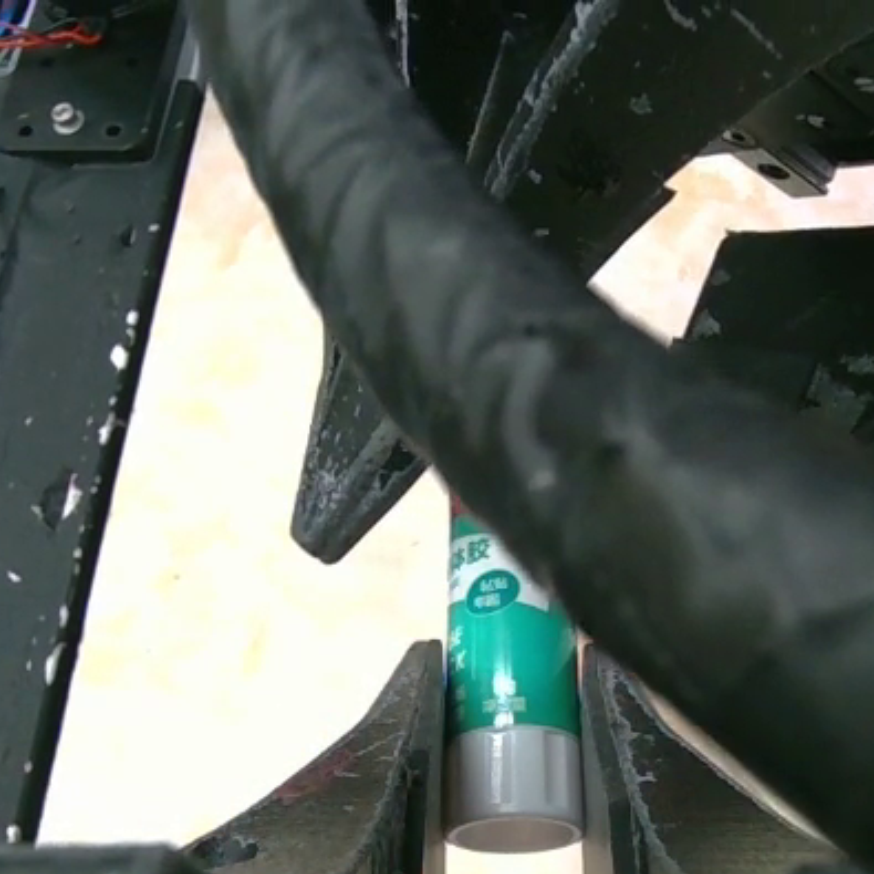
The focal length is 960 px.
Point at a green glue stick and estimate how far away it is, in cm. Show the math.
Position in the image: (510, 631)
Edges: (448, 679), (576, 679)
Span in the image = 576 - 448 = 128 px
True span ≈ 1.8 cm
Distance from the camera = focal length · true span / span in the image = 960 · 1.8 / 128 = 13.5 cm
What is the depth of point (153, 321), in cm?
39.0
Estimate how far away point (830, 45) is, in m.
0.080
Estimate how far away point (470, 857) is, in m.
0.309
